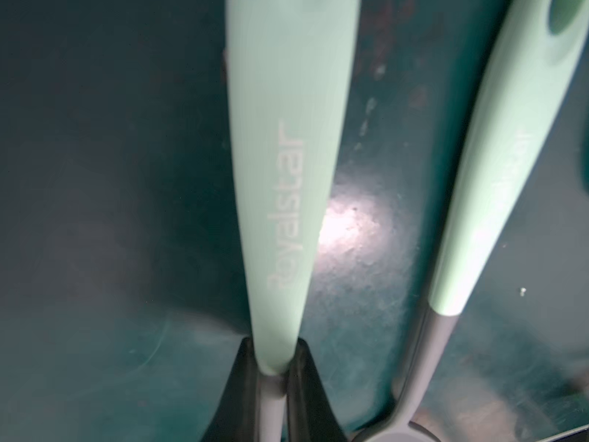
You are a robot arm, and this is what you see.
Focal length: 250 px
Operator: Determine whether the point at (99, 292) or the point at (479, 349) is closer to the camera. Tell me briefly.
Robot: The point at (99, 292).
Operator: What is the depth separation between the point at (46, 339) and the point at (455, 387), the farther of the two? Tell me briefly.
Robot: Close to 10.1 cm.
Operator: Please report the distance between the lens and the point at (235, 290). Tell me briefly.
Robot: Approximately 8.7 cm.
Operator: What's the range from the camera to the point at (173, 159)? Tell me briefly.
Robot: Somewhere near 6.0 cm.
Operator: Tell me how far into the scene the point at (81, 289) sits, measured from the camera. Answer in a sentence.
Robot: The depth is 7.0 cm.
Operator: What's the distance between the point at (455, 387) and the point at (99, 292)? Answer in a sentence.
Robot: My estimate is 21.3 cm.
